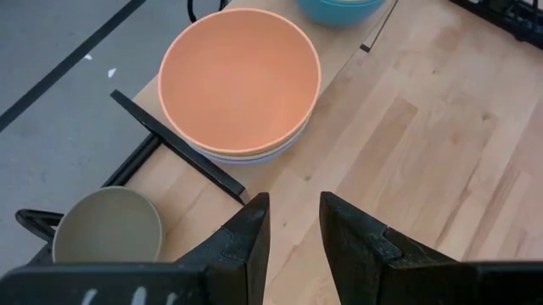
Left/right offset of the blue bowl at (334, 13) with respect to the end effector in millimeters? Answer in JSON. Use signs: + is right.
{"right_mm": 65}
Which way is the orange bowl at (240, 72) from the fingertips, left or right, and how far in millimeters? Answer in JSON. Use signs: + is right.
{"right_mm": -47}
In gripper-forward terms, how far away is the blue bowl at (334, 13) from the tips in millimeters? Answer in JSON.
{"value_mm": 284}
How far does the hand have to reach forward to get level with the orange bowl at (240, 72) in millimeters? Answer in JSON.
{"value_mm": 218}
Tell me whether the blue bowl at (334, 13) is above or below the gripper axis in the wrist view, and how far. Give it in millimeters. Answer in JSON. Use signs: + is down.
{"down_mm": -105}
